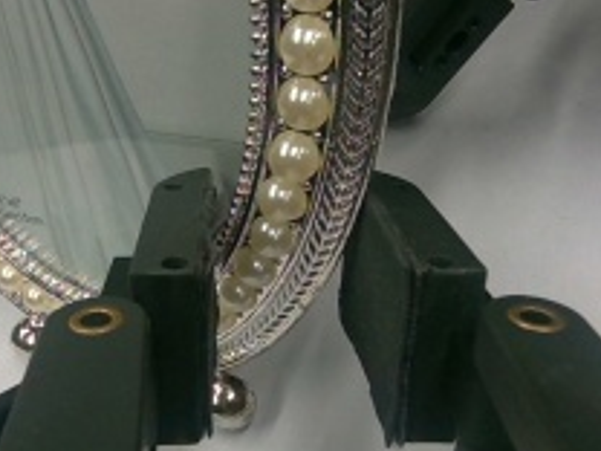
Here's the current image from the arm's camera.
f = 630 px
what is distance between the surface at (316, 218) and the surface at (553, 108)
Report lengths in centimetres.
10.9 centimetres.
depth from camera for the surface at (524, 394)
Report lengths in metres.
0.064 metres.
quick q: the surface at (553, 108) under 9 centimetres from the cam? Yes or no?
No.
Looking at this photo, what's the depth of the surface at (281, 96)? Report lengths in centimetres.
8.5 centimetres.
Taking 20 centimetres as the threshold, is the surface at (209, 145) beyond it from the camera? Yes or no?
No.
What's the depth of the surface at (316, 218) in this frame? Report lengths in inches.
3.6 inches.
